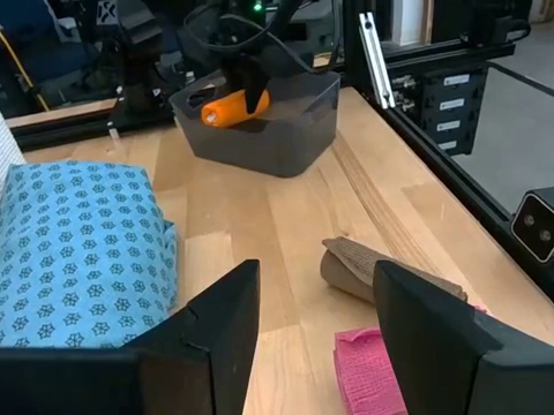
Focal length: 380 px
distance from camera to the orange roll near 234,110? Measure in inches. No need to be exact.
20 in.
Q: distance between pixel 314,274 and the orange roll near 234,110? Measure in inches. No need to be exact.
10 in.
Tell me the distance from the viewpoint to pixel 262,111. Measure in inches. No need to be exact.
22 in.
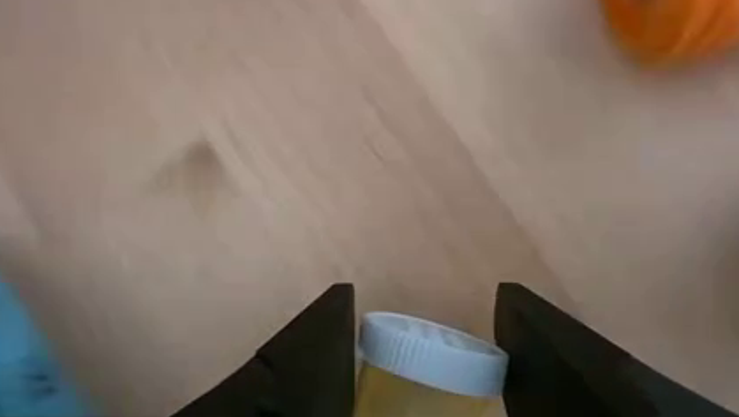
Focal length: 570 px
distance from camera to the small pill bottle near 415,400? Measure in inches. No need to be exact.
4 in.
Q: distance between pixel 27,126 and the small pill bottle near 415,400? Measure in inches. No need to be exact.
5 in.
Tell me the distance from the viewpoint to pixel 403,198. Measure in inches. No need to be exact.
5 in.
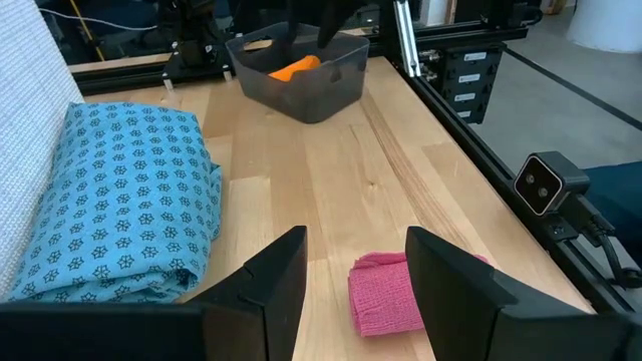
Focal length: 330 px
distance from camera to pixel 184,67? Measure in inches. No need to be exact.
28 in.
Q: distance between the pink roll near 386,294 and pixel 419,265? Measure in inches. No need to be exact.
7 in.
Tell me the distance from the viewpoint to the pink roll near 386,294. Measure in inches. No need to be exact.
10 in.
